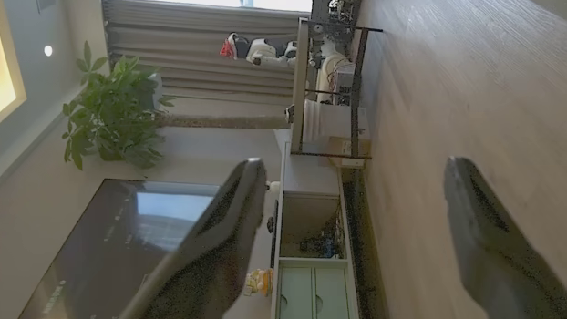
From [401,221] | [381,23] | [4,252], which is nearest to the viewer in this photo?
[401,221]

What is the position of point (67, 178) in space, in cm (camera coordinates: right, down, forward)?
(-137.7, 10.4, 318.8)

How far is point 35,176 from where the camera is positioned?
3226 mm

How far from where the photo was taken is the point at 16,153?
3.392 m

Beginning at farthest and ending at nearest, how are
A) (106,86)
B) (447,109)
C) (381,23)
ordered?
1. (106,86)
2. (381,23)
3. (447,109)

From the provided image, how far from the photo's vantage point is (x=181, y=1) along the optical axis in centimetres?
378.5

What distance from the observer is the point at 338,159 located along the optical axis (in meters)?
2.531

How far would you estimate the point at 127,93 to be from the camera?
3195mm

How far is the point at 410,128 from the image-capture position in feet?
5.540

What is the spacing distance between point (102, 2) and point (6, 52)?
82.5 cm

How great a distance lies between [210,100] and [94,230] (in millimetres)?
1576

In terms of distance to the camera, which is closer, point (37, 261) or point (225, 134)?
point (37, 261)

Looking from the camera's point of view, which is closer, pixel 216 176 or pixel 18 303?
pixel 18 303

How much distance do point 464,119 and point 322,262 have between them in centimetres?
112.0

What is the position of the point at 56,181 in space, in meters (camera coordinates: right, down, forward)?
(-1.426, 0.125, 3.164)

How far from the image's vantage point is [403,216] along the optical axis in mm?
1768

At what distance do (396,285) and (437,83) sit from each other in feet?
2.905

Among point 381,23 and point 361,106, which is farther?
point 361,106

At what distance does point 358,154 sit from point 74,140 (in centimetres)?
195.1

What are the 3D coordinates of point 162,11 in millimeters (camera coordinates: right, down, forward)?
(-973, -1206, 3726)

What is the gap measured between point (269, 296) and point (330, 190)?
0.576 meters

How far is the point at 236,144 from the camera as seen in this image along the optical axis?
3.329m

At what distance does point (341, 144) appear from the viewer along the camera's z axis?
2.451 meters
